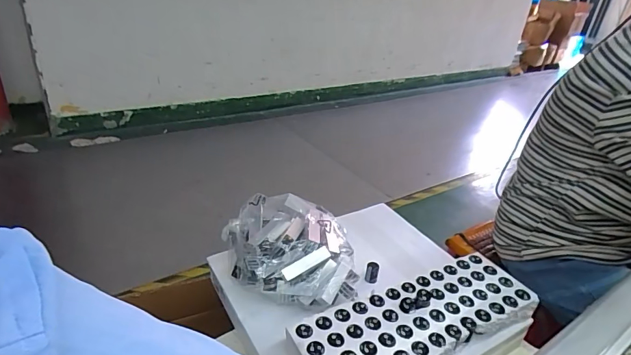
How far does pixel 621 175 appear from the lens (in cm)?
71.7

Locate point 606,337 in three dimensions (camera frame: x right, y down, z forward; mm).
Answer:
(303, 166, 414)

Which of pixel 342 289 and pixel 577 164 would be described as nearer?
pixel 342 289

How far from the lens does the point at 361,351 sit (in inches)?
20.93

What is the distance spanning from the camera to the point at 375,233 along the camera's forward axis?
2.773ft

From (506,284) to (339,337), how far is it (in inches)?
12.54

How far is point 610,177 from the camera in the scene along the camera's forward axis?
0.741 metres

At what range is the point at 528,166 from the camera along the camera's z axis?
0.892 metres

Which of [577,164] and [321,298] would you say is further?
[577,164]

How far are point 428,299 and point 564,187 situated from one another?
0.422 m

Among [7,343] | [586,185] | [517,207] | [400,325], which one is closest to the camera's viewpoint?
[7,343]

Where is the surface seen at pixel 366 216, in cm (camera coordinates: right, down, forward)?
(11.5, 8.9, 90.0)

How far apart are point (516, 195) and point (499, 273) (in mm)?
277

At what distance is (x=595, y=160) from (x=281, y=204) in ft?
1.942

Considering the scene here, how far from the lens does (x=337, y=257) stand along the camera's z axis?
643 millimetres

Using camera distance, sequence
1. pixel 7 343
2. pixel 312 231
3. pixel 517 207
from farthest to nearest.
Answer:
1. pixel 517 207
2. pixel 312 231
3. pixel 7 343

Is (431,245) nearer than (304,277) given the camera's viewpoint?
No

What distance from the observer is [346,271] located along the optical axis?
64.9cm

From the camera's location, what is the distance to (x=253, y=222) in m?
0.658

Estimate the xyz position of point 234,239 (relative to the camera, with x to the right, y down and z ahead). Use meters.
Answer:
(-0.139, 0.106, 0.682)

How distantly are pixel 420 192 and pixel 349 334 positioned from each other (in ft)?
6.313

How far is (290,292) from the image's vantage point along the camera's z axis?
0.615 m

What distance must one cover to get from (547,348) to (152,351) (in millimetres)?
387
